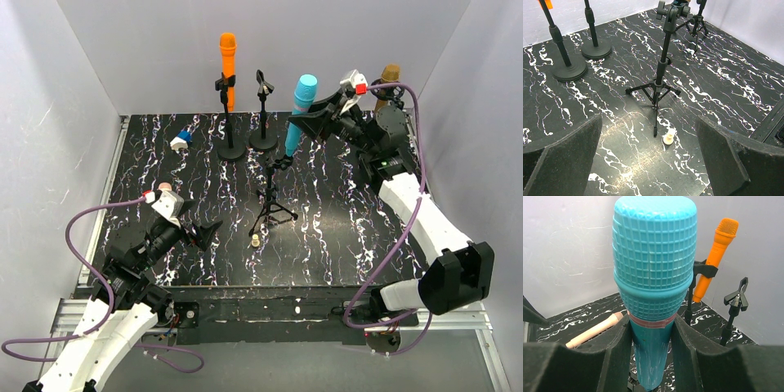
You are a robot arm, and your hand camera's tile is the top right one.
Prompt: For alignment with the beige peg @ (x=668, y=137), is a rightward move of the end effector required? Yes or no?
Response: Yes.

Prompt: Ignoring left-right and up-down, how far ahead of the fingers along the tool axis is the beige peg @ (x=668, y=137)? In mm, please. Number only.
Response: 92

